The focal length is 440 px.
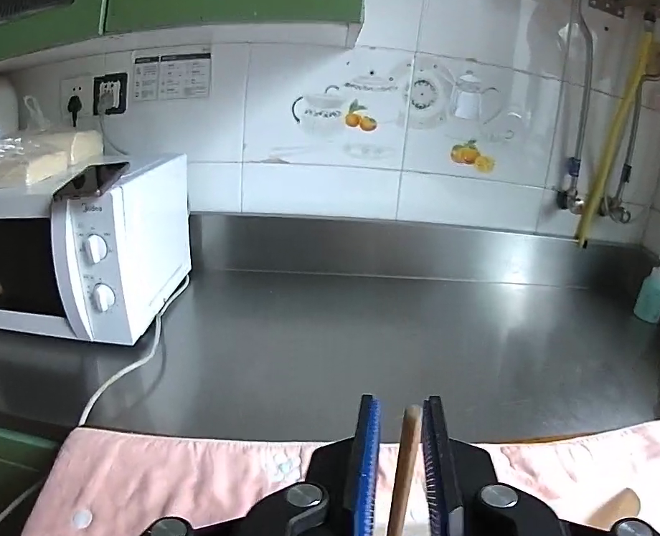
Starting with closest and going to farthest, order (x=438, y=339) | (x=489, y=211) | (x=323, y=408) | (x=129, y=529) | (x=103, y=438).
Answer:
(x=129, y=529) → (x=103, y=438) → (x=323, y=408) → (x=438, y=339) → (x=489, y=211)

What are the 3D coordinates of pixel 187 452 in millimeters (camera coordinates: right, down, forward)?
(-163, 198, 441)

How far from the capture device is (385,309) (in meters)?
0.810

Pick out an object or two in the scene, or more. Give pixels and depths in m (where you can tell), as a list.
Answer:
- white microwave (67,257): 0.557 m
- chopstick (400,501)
- blue soap bottle (654,293): 0.787 m

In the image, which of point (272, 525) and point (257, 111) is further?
point (257, 111)

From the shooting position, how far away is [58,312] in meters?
0.613

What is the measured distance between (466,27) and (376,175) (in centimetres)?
36.7

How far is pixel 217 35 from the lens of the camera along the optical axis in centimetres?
65.9

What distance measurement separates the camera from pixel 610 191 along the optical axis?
87.4 cm

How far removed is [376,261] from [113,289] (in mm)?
552

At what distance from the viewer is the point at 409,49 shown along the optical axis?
80.0cm

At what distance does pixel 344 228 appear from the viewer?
92.8 cm

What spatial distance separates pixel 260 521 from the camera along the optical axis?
0.068 meters

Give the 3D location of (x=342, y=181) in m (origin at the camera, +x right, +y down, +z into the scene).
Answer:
(0.023, -0.179, 0.908)

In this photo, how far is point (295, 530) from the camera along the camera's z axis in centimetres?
6.8

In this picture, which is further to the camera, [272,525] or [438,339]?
[438,339]

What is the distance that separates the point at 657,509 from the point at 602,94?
852 millimetres

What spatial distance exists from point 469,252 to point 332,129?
39.9 cm
